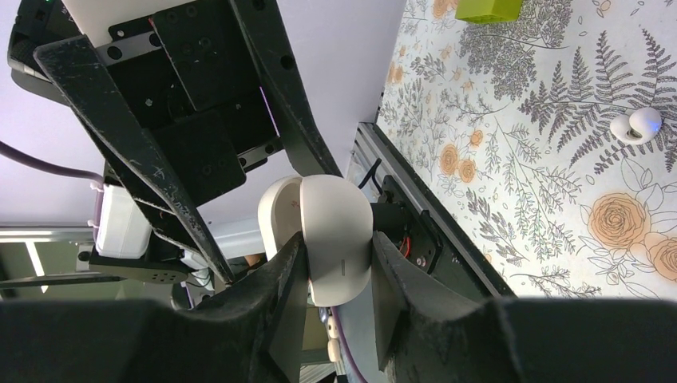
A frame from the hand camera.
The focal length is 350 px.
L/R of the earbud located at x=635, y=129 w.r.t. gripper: right
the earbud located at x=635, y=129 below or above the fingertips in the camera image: above
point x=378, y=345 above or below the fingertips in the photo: below
